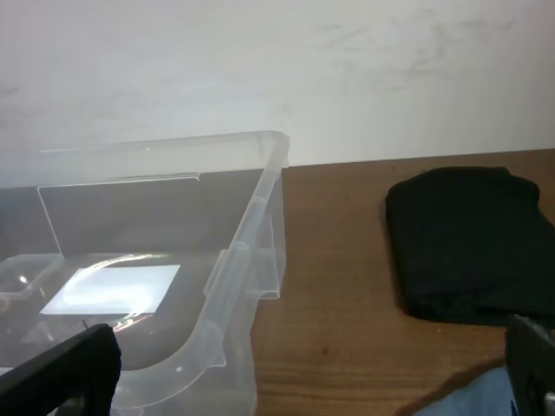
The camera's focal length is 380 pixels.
Query: Along the viewing direction, how far away is point (348,134) in m?
Result: 0.592
Query: What's the depth to point (98,123) in m?
Result: 0.640
Query: what is distance of point (371,249) to the camera
[m]
Result: 0.405
Query: Quick one: depth of point (162,128) in m?
Result: 0.629
Query: What's the camera's distance to point (460,123) in m?
Result: 0.558
Query: Taking depth into account, what's the distance between point (371,249) and point (460,123) in m?
Result: 0.292
Query: Quick check: how far is point (541,113) from point (119,322) in m?
Result: 0.620
